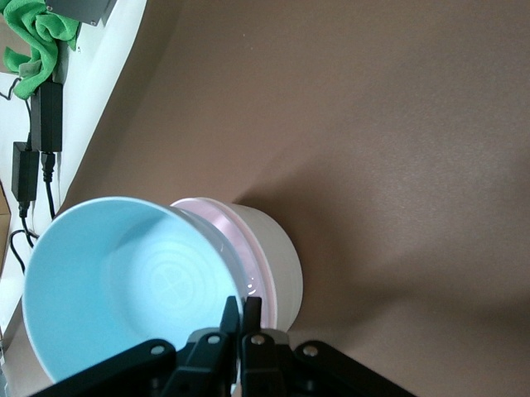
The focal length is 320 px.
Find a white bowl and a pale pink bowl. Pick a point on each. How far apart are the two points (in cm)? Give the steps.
White bowl: at (281, 248), depth: about 20.3 cm
Pale pink bowl: at (238, 236), depth: about 17.6 cm
Gap across the image: about 2.6 cm
Depth gap = 20.3 - 17.6 = 2.7 cm
Total distance = sqrt(gap across the image^2 + depth gap^2) = sqrt(2.6^2 + 2.7^2) = 3.7 cm
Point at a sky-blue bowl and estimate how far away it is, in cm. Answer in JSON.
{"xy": [124, 280], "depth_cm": 20.4}
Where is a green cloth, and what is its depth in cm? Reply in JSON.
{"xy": [33, 29], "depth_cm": 46.2}
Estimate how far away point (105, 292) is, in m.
0.20
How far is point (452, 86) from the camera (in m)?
0.16
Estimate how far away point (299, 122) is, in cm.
21.8
